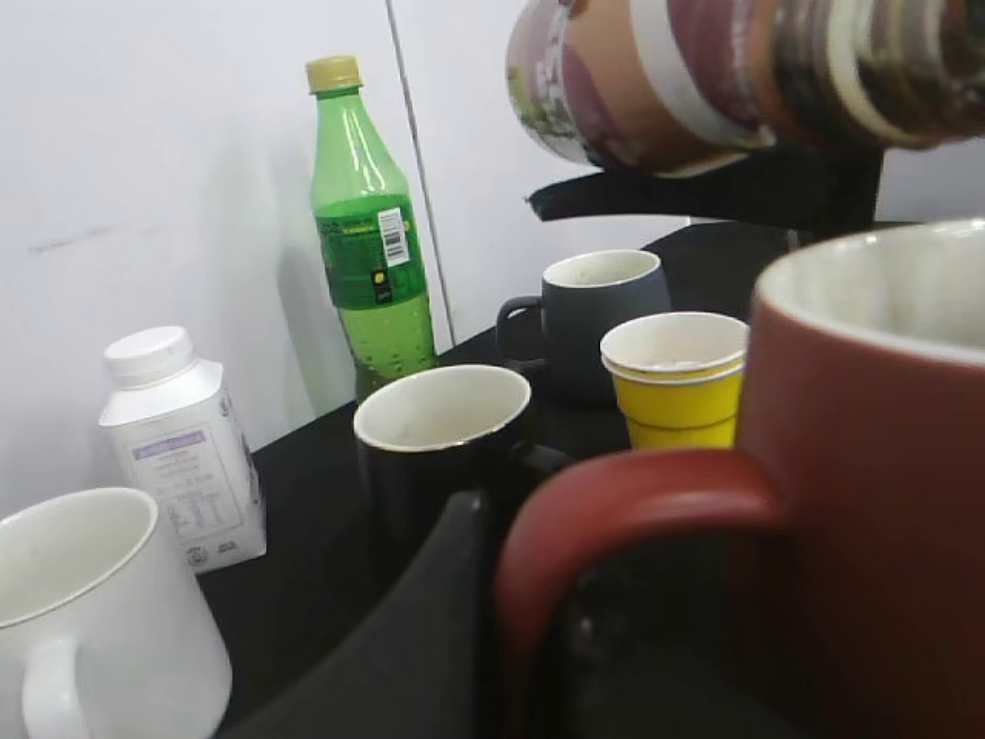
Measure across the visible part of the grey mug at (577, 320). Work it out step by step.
Real size ≈ 9.6 cm
Edges: (547, 369), (621, 251)
Size in pixels = √((621 - 547)² + (369 - 251)²) = 139 px
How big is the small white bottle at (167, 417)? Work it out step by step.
Real size ≈ 12.2 cm
Edges: (141, 333), (215, 566)
Size in pixels = √((215 - 141)² + (566 - 333)²) = 244 px
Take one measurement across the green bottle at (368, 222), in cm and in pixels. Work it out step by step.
Real size ≈ 5.5 cm
Edges: (320, 233), (411, 214)
Size in pixels = √((411 - 320)² + (233 - 214)²) = 93 px
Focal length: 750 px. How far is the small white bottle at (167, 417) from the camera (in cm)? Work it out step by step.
Depth = focal length · real size / size in pixels = 750 · 12.2 / 244 = 37.5 cm
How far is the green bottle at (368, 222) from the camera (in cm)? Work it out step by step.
Depth = focal length · real size / size in pixels = 750 · 5.5 / 93 = 44.4 cm
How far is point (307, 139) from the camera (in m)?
0.520
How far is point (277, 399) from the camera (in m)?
0.522
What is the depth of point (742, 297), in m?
0.622
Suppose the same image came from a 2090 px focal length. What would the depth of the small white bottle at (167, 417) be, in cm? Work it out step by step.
Depth = focal length · real size / size in pixels = 2090 · 12.2 / 244 = 104.5 cm
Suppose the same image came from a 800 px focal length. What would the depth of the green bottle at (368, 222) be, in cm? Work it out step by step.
Depth = focal length · real size / size in pixels = 800 · 5.5 / 93 = 47.3 cm
